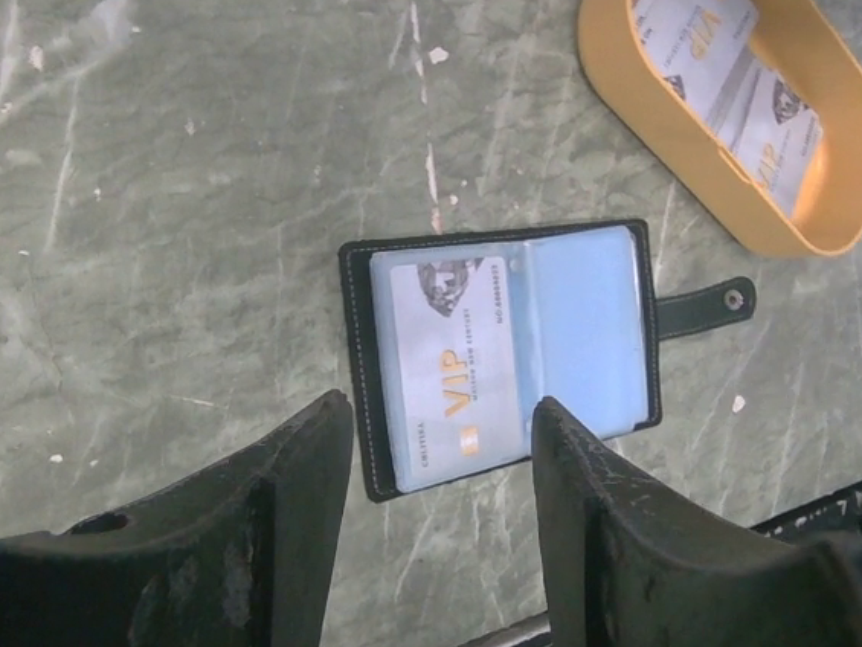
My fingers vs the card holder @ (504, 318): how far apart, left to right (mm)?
My estimate is 21 millimeters to the right.

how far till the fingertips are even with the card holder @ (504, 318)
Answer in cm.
Looks like 10.1 centimeters.

